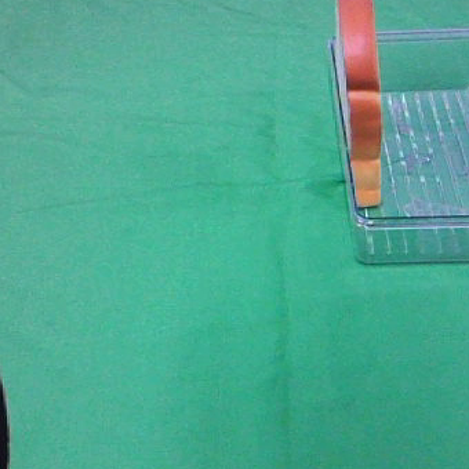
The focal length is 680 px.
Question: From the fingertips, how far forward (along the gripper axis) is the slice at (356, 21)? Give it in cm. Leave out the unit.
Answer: 31.2

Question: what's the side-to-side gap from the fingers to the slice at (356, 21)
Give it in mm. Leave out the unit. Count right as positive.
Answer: 66

